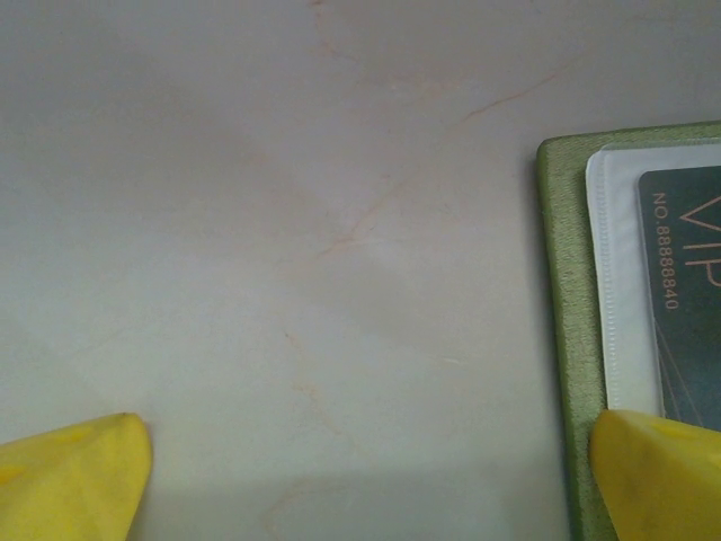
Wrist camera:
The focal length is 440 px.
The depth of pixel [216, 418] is 0.096 m.
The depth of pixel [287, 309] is 0.099 m.
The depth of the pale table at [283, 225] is 0.100 m.
